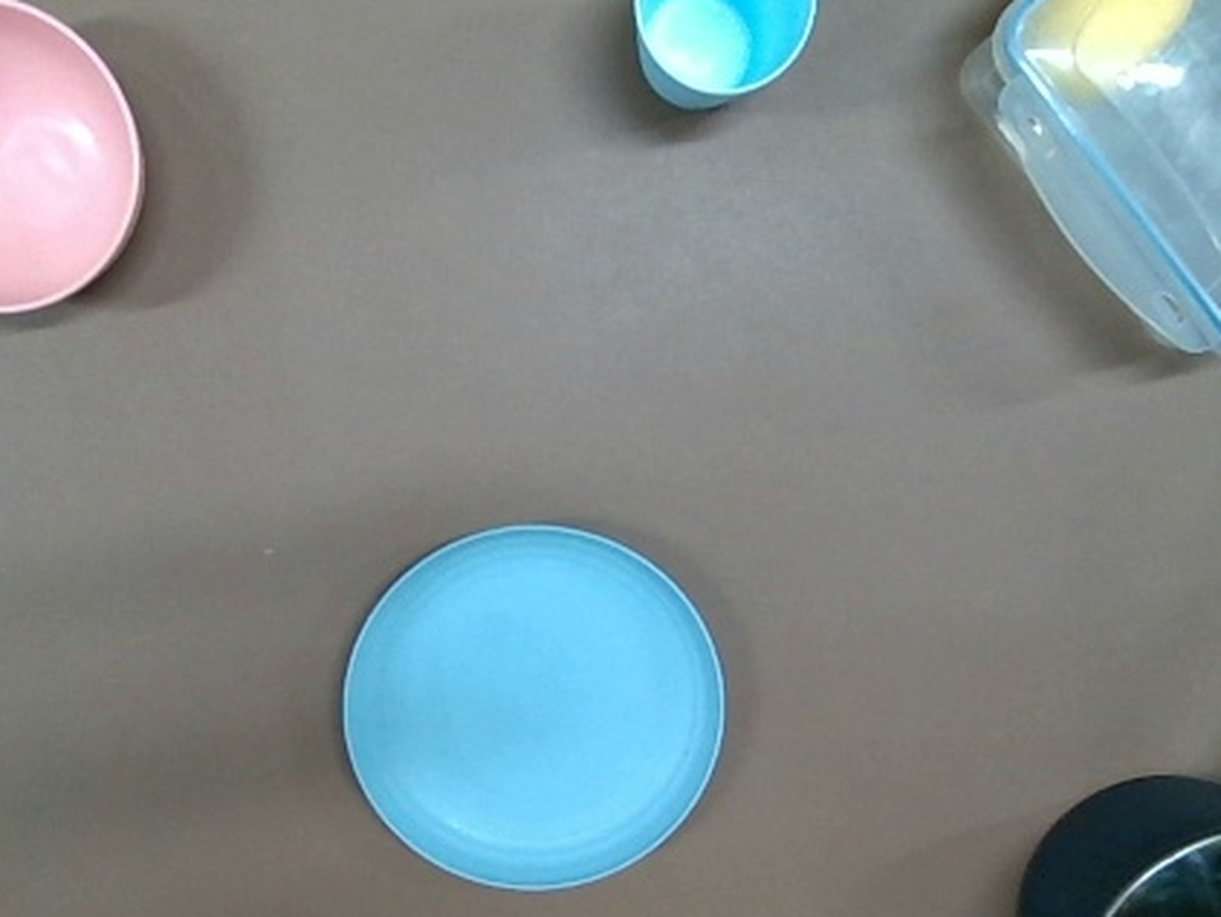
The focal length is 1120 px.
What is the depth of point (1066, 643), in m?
0.61
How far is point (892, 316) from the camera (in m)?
0.57
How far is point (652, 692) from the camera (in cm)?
60.4
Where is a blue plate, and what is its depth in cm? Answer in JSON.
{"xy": [536, 707], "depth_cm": 60.4}
